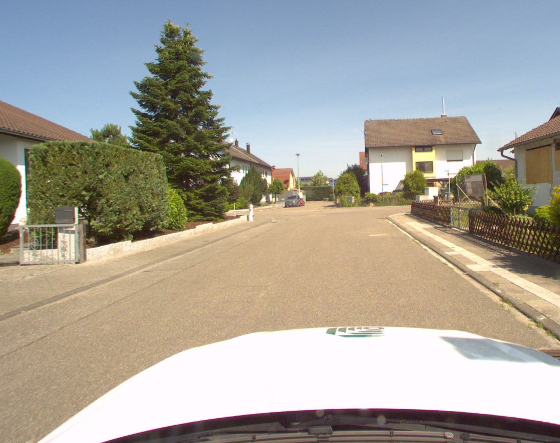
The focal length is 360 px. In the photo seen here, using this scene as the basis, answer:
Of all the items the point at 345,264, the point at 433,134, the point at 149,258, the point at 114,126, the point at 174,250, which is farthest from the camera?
the point at 433,134

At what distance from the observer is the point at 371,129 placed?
142ft

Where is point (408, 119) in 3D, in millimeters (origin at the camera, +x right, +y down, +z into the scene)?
(17155, -13327, 44091)

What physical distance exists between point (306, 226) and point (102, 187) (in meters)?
8.18

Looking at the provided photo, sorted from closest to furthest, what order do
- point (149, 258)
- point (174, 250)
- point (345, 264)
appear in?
point (345, 264) → point (149, 258) → point (174, 250)

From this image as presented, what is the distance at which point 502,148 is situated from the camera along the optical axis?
1598cm

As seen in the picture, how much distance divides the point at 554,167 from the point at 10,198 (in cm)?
1869

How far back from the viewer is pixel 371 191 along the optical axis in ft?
136

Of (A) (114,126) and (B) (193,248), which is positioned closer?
(B) (193,248)

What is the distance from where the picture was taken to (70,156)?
10079mm

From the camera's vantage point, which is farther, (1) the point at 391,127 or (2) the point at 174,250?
(1) the point at 391,127

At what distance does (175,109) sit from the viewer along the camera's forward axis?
19801 mm

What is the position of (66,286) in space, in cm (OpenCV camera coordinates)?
(-357, 107, 718)

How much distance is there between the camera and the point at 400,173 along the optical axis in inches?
1592

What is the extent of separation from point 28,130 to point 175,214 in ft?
17.4

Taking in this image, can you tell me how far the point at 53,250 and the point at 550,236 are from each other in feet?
36.6

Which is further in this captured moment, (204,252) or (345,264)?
(204,252)

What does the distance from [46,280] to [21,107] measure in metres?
18.0

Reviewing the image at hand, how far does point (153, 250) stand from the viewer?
11175 millimetres

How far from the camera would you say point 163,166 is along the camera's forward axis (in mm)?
12974

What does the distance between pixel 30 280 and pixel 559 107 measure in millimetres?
49774

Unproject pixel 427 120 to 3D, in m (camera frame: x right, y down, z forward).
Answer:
(19.31, -12.92, 42.92)

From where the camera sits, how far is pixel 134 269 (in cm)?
869
